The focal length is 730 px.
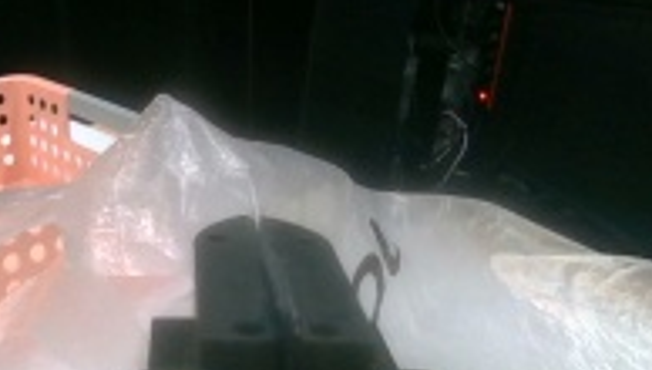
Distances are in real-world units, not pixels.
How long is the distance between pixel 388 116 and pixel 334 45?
23.4cm

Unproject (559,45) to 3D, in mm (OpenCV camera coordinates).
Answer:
(540, -324, 1894)

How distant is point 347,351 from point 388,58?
5.659 ft

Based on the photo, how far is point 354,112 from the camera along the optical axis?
5.863ft

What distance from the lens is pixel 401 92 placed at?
181.9cm

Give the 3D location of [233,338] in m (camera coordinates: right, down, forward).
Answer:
(-0.010, 0.017, 0.081)

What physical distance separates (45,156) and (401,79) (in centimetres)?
135.7

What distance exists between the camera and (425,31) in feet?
6.58

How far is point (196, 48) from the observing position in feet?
5.02

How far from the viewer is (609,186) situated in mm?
1822

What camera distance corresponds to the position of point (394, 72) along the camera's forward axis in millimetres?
1796

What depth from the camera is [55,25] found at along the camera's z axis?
1.32 metres

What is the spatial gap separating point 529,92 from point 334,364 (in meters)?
1.97

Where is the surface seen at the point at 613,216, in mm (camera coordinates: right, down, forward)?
(652, 80, 1827)

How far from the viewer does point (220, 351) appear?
0.263ft

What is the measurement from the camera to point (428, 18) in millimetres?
2011
